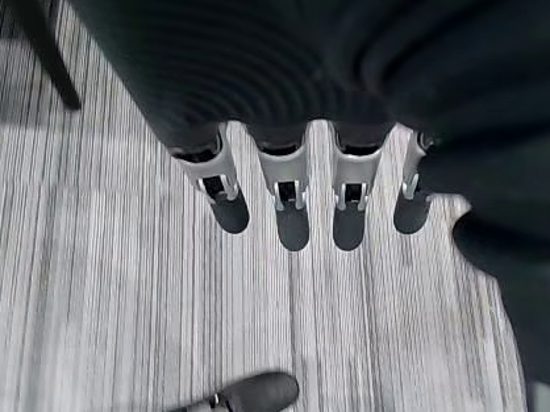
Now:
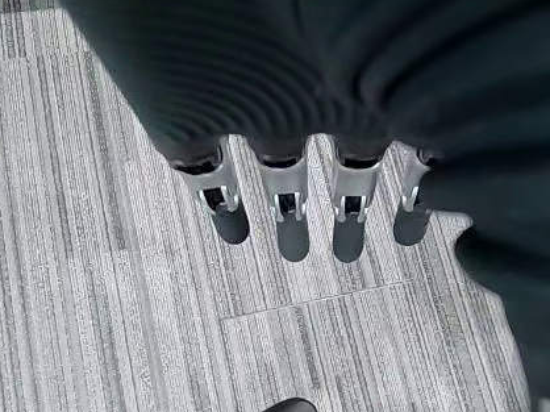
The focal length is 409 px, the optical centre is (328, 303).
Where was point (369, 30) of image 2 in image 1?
on the gripper
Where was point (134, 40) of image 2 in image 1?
on the gripper
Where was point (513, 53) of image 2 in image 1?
on the gripper
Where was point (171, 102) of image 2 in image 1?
on the gripper
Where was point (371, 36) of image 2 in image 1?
on the gripper
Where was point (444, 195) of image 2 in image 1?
on the gripper
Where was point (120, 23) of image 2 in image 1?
on the gripper
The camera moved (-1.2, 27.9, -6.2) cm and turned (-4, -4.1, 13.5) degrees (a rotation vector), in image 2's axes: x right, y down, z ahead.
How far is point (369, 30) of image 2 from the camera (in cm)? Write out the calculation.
Match in image 1: it moves with the camera, so can't triangulate
Depth: about 5.3 cm
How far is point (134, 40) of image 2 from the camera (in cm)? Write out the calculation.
Match in image 1: it moves with the camera, so can't triangulate
Depth: about 6.5 cm
